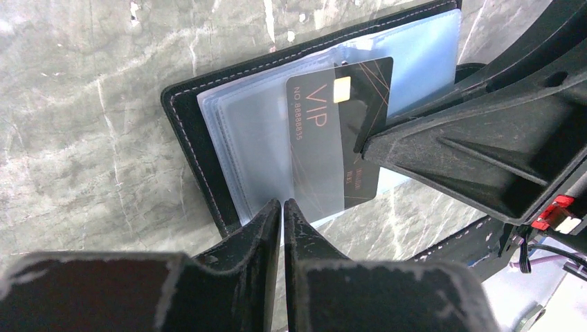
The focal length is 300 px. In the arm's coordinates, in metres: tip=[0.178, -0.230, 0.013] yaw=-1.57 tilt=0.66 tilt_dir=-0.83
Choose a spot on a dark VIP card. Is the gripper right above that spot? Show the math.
Dark VIP card: pixel (339, 96)
Going straight down, the gripper lands at: (271, 193)
Error right in the picture ≈ 0.029 m
Error up in the picture ≈ 0.051 m
Picture right, in the arm's axes = (cos(yaw), sin(yaw)) = (cos(-1.57), sin(-1.57)) = (0.001, -1.000)
Picture up, in the arm's axes = (-sin(yaw), cos(yaw)) = (1.000, 0.001)
Move = error right × picture right + error up × picture up = 0.029 × (0.001, -1.000) + 0.051 × (1.000, 0.001) = (0.051, -0.029) m
New position = tip + move = (0.178, -0.230) + (0.051, -0.029) = (0.229, -0.259) m
Length of the move = √(0.051² + (-0.029)²) = 0.059 m
Lined up (within 0.02 m)? 0.059 ≥ 0.02, so no
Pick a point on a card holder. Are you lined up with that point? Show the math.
Card holder: pixel (212, 104)
Going straight down, the gripper lands at: (271, 193)
Error right in the picture ≈ -0.028 m
Error up in the picture ≈ 0.053 m
Picture right, in the arm's axes = (cos(yaw), sin(yaw)) = (cos(-1.57), sin(-1.57)) = (0.001, -1.000)
Picture up, in the arm's axes = (-sin(yaw), cos(yaw)) = (1.000, 0.001)
Move = error right × picture right + error up × picture up = -0.028 × (0.001, -1.000) + 0.053 × (1.000, 0.001) = (0.053, 0.028) m
New position = tip + move = (0.178, -0.230) + (0.053, 0.028) = (0.231, -0.202) m
Length of the move = √(0.053² + 0.028²) = 0.060 m
Lined up (within 0.02 m)? 0.060 ≥ 0.02, so no
